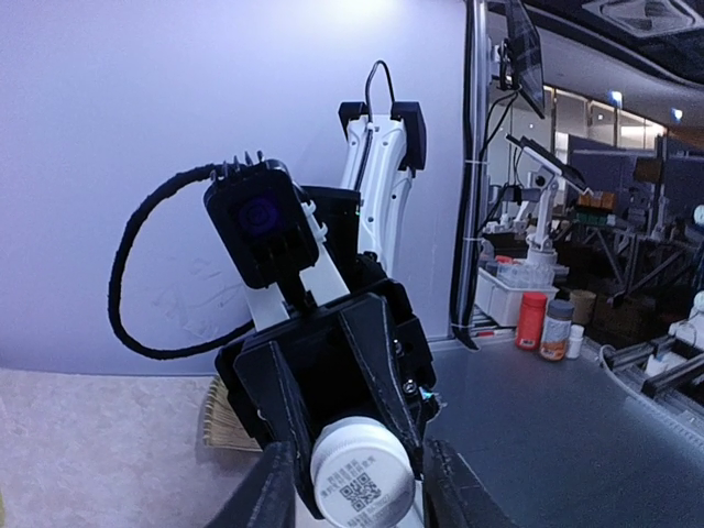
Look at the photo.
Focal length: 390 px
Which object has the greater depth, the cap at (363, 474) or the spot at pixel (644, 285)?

spot at pixel (644, 285)

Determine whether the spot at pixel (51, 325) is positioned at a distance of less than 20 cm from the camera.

No.

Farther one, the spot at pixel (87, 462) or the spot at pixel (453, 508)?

spot at pixel (87, 462)

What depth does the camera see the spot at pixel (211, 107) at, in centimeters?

57.3

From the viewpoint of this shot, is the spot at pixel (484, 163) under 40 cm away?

No.

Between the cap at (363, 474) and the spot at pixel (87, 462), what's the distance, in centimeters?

46.4

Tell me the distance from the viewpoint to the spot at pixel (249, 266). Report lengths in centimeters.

15.6

